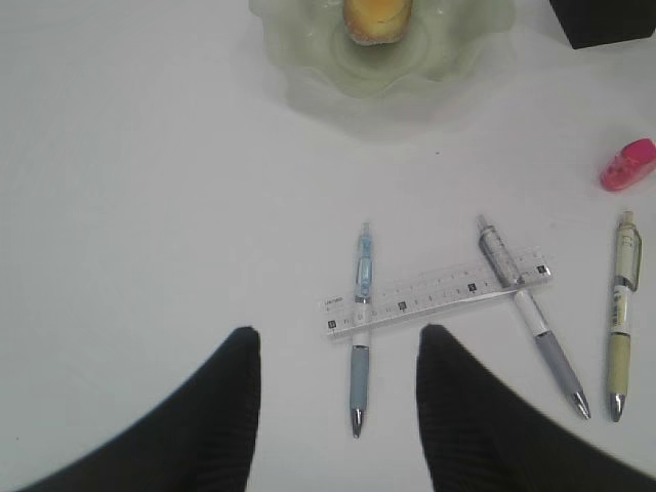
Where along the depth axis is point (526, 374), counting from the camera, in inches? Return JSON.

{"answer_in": 13.0}

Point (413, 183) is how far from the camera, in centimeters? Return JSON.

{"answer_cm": 40.2}

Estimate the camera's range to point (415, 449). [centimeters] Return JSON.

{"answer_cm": 31.6}

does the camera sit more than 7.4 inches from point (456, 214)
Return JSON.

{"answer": true}

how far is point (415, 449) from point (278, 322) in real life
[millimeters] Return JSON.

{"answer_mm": 122}

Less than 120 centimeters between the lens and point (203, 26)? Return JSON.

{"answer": true}

